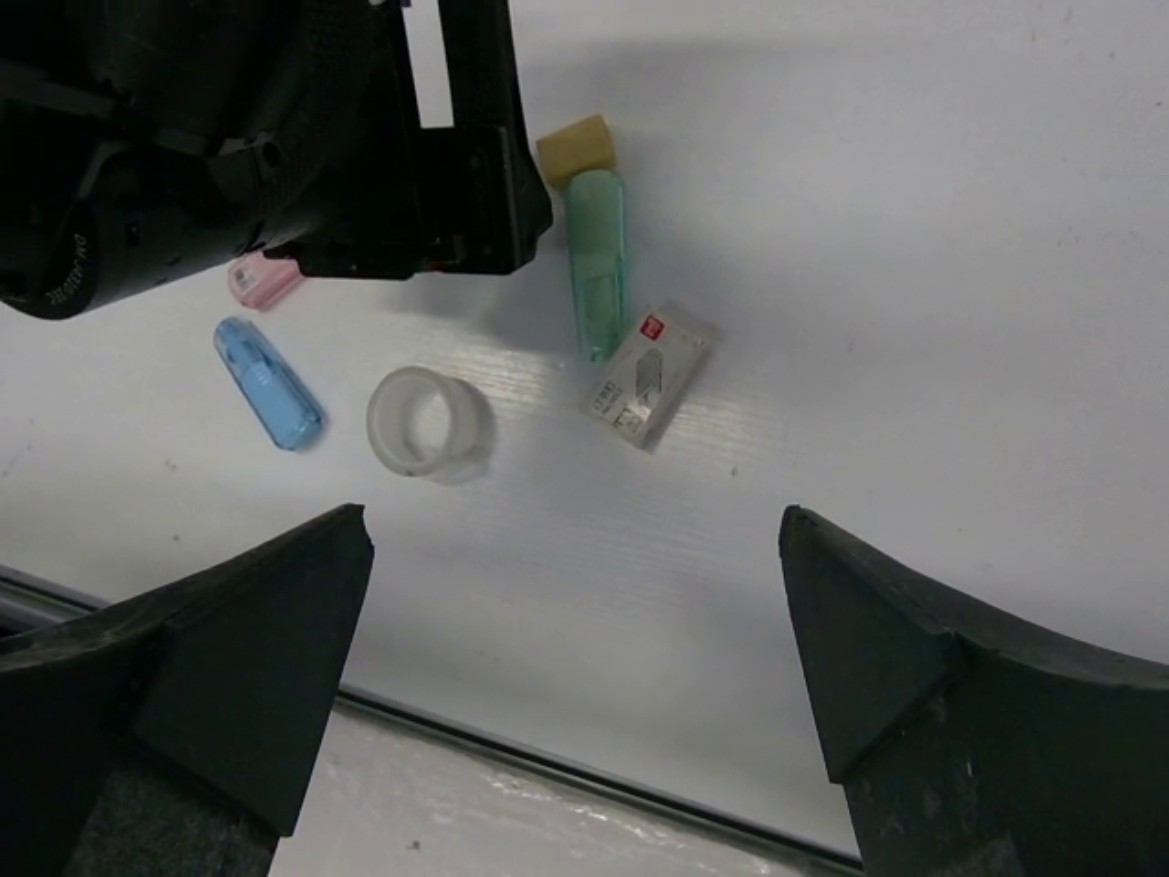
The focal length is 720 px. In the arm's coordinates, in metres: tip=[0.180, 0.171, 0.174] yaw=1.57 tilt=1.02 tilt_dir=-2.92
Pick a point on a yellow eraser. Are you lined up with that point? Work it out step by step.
Yellow eraser: pixel (578, 147)
Spot straight below the gripper: (723, 518)
Offset right in the picture ≈ -0.059 m
Offset up in the picture ≈ 0.165 m
Picture right, in the arm's axes = (cos(yaw), sin(yaw)) = (cos(1.57), sin(1.57)) = (0.001, 1.000)
Picture up, in the arm's axes = (-sin(yaw), cos(yaw)) = (-1.000, 0.001)
Move = offset right × picture right + offset up × picture up = -0.059 × (0.001, 1.000) + 0.165 × (-1.000, 0.001) = (-0.165, -0.059) m
New position = tip + move = (0.180, 0.171) + (-0.165, -0.059) = (0.015, 0.112) m
Distance to move = √((-0.165)² + (-0.059)²) = 0.175 m
Lined up (within 0.02 m)? 0.175 ≥ 0.02, so no
